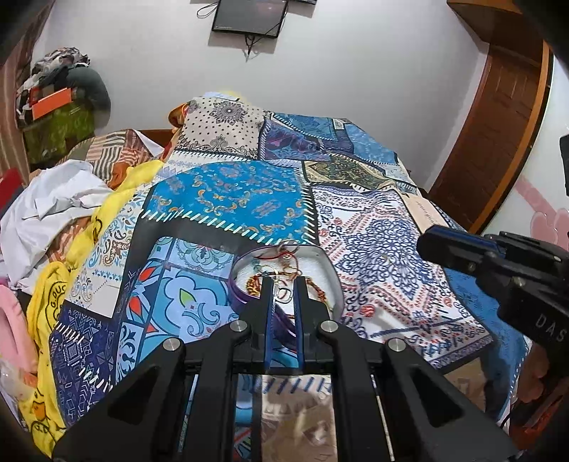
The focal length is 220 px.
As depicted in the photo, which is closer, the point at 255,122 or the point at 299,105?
the point at 255,122

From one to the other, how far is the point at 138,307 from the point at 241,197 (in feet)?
0.641

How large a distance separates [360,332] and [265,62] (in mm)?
1463

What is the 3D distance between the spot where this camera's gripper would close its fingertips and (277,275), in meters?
0.064

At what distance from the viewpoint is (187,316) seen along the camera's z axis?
6.40 inches

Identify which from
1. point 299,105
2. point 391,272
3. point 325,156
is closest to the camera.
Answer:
point 391,272

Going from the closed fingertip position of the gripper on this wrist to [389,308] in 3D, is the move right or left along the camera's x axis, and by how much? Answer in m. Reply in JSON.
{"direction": "right", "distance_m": 0.092}

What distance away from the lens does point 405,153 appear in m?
1.717

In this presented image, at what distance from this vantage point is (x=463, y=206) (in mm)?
1443

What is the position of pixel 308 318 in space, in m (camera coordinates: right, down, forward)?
(0.010, 0.037, 0.085)

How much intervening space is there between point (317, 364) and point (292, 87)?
59.86 inches

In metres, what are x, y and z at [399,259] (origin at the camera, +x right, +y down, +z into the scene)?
(0.126, 0.034, 0.217)

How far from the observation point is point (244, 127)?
53.9 centimetres

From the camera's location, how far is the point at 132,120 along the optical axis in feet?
3.621

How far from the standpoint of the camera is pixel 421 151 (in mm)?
1718

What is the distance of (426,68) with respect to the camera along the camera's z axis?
111.8cm

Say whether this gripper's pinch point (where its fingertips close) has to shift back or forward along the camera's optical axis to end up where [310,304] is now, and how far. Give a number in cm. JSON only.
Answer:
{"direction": "back", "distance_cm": 3.5}

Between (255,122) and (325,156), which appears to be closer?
(325,156)

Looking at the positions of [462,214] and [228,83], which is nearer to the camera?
[228,83]

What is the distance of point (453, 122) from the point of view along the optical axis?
148.6 cm

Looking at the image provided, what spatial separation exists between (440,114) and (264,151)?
1.920 meters

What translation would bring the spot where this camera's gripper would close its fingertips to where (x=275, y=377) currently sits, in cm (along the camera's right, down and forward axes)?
(-0.7, 7.6, 0.6)

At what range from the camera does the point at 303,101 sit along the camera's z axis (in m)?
1.309

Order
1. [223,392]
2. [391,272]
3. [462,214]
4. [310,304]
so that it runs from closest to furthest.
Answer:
[223,392] → [310,304] → [391,272] → [462,214]

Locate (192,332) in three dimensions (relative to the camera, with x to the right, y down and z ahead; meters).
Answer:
(-0.076, 0.086, 0.155)

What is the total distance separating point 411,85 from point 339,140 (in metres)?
1.264

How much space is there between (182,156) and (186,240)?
13.93 inches
